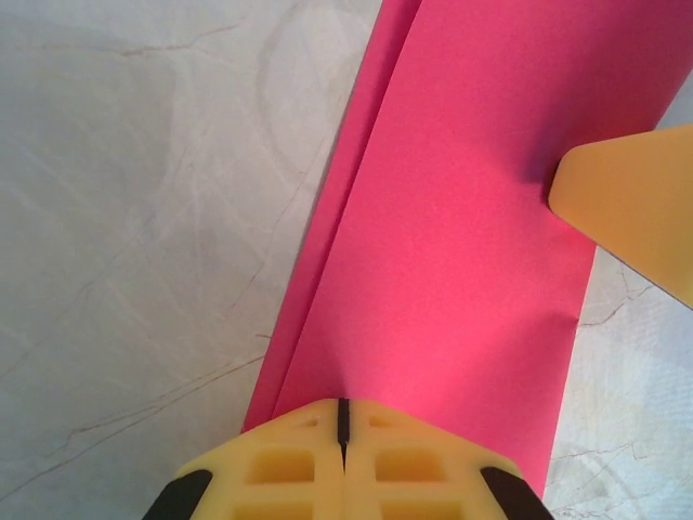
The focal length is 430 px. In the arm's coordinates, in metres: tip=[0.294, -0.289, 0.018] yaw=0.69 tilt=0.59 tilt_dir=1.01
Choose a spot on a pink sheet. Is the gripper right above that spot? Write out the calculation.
Pink sheet: at (441, 313)
Going straight down, the gripper lands at: (338, 417)
Gap right in the picture ≈ 0.027 m
Gap up in the picture ≈ 0.020 m
Picture right, in the arm's axes = (cos(yaw), sin(yaw)) = (cos(0.69), sin(0.69)) = (0.771, 0.637)
Picture up, in the arm's axes = (-sin(yaw), cos(yaw)) = (-0.637, 0.771)
Move = gap right × picture right + gap up × picture up = 0.027 × (0.771, 0.637) + 0.020 × (-0.637, 0.771) = (0.008, 0.033) m
New position = tip + move = (0.294, -0.289) + (0.008, 0.033) = (0.302, -0.256) m
Length of the move = √(0.008² + 0.033²) = 0.034 m
Lined up (within 0.02 m)? 0.034 ≥ 0.02, so no
